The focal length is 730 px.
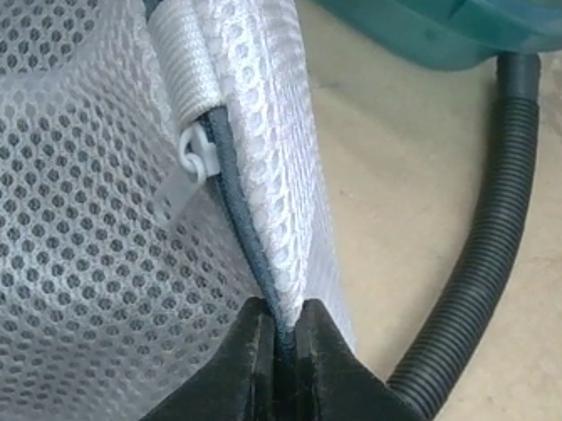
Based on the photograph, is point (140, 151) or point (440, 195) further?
point (440, 195)

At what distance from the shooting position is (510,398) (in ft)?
1.11

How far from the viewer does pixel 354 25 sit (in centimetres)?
38.2

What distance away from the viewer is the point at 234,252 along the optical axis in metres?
0.14

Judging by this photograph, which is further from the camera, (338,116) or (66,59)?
(338,116)

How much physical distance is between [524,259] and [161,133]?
11.02 inches

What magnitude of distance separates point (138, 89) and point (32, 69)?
30 mm

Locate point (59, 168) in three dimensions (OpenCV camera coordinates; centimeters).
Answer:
(-4.6, -0.9, 15.2)

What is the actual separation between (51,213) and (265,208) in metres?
0.05

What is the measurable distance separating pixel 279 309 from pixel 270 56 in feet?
0.15

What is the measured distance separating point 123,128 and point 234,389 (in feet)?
0.24

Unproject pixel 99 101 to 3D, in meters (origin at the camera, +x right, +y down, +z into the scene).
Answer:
(-0.038, -0.023, 0.153)

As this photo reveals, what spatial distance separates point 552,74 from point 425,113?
0.11m

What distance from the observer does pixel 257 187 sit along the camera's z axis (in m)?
0.13

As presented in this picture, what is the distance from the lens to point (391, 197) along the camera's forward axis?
0.36m

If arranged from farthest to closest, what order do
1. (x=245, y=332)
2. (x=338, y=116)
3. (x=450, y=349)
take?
1. (x=338, y=116)
2. (x=450, y=349)
3. (x=245, y=332)

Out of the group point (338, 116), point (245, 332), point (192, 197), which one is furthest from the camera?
point (338, 116)

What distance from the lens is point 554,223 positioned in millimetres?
393

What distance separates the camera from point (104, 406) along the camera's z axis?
170mm

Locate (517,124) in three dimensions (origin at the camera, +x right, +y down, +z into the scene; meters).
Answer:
(0.122, -0.044, 0.376)

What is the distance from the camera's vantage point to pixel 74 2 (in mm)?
162

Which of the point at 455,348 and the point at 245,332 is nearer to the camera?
the point at 245,332

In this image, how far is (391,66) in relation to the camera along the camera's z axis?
0.39 meters
